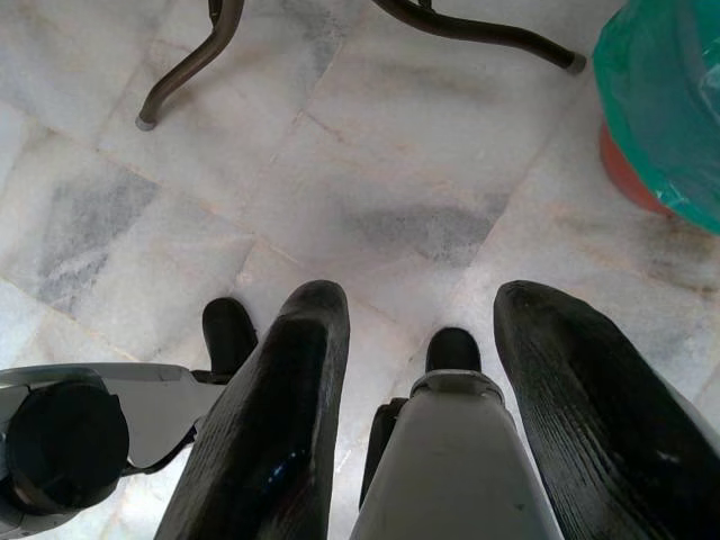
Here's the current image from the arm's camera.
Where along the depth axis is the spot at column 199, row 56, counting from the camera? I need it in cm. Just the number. 54.1
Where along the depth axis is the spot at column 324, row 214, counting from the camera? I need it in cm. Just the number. 65.5
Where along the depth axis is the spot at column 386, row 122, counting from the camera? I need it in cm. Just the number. 65.0
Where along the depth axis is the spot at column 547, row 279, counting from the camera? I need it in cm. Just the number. 60.5
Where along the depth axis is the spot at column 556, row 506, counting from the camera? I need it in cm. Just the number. 7.9
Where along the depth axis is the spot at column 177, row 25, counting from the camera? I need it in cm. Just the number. 71.3
